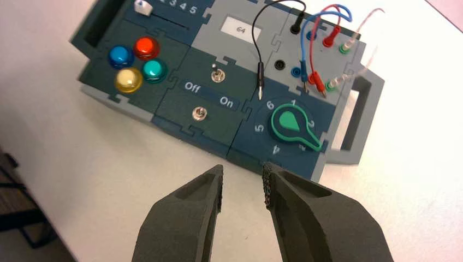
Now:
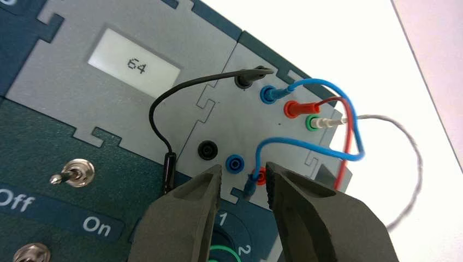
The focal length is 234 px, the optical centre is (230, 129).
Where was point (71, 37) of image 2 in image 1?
[214, 21]
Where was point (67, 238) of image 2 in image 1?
[214, 106]
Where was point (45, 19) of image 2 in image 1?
[204, 16]
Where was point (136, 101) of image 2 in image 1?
[241, 44]
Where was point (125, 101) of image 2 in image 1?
[236, 44]
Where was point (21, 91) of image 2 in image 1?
[195, 43]
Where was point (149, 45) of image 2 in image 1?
[246, 20]
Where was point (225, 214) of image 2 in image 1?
[294, 100]
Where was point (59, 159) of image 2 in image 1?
[210, 70]
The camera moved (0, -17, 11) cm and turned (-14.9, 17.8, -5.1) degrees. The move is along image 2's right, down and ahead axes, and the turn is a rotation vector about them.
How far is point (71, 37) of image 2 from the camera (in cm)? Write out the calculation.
In image 1: (214, 21)
Lens distortion: small
Corrected for the turn = (214, 21) rotated by (14.9, -17.8, 5.1) degrees = (142, -83)
Parallax in y = -83 - 37 = -120 px
Pixels from centre = -83 - 129 = -212 px
Depth = (focal length * move down - pixels from centre * move ahead) / parallax = (234 * (-17) - (-212) * 11) / (-120) = (-3978 - (-2332)) / (-120) = -1646 / (-120) = 13.7 cm
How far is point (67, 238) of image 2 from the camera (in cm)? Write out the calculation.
In image 1: (214, 106)
Lens distortion: small
Corrected for the turn = (214, 106) rotated by (14.9, -17.8, 5.1) degrees = (138, 32)
Parallax in y = 32 - 238 = -206 px
Pixels from centre = 32 - 129 = -97 px
Depth = (focal length * move down - pixels from centre * move ahead) / parallax = (234 * (-17) - (-97) * 11) / (-206) = (-3978 - (-1067)) / (-206) = -2911 / (-206) = 14.1 cm
